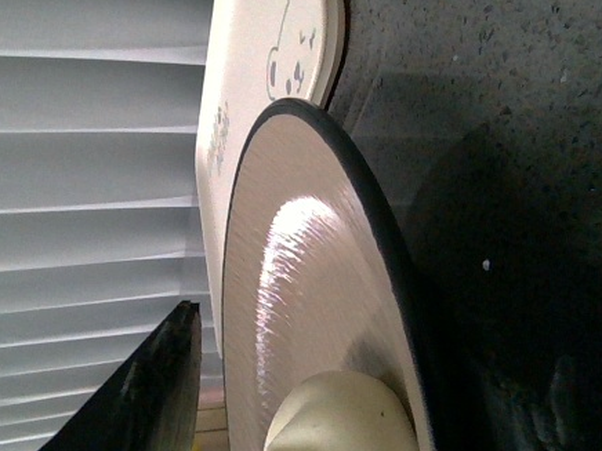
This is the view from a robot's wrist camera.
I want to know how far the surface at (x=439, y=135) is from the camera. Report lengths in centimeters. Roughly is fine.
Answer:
About 18cm.
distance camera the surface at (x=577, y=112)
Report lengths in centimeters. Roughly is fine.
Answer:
About 12cm.
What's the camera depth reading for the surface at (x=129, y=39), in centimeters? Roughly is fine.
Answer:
About 55cm.
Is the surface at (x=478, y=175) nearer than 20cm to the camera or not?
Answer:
Yes.
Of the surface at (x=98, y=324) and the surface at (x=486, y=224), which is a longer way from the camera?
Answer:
The surface at (x=98, y=324).
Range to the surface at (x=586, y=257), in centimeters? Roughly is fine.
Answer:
About 12cm.
